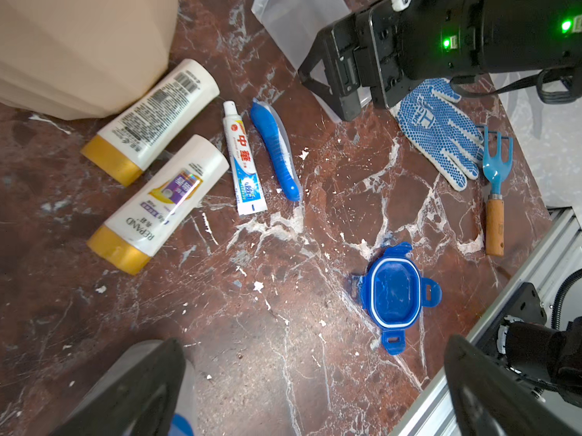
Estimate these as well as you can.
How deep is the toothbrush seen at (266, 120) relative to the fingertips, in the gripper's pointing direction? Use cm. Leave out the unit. 21.4
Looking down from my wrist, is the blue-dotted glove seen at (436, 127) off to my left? no
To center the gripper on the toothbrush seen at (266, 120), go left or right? left
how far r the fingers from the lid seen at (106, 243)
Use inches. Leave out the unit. 7.4
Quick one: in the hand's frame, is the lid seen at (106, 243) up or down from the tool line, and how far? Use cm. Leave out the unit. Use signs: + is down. 2.7
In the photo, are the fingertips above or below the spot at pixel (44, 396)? above
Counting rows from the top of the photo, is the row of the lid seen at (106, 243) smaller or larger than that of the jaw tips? smaller
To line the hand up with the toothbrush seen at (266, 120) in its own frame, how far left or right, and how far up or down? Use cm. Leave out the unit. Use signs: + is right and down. [-4.7, -3.8]
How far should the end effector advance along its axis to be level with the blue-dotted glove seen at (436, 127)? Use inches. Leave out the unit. 12.6
